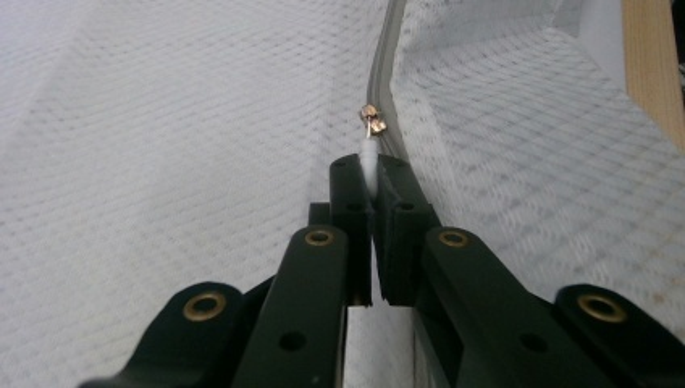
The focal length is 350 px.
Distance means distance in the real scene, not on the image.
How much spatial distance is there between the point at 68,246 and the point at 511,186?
194 mm

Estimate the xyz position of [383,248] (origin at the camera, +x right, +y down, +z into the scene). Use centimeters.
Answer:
(1.1, 1.4, 9.0)

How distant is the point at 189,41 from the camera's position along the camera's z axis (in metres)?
0.210

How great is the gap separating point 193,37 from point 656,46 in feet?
0.827

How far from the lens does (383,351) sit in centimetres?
10.5

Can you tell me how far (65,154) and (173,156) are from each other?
6.4 cm

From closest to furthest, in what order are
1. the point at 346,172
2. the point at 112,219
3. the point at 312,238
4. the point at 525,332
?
the point at 525,332 → the point at 312,238 → the point at 346,172 → the point at 112,219

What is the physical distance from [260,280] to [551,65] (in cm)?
17.4

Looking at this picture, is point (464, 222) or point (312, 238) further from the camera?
point (464, 222)

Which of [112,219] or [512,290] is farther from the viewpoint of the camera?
[112,219]

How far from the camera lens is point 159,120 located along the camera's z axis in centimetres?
18.6

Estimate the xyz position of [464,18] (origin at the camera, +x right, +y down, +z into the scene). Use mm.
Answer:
(61, -86, 171)

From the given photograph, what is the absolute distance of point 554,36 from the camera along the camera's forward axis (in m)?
0.180

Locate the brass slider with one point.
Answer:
[372,120]

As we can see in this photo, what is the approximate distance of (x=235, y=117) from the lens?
0.590 ft

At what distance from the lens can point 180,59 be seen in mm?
204

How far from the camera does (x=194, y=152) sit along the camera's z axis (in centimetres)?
17.4

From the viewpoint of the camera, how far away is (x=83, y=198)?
0.171 meters
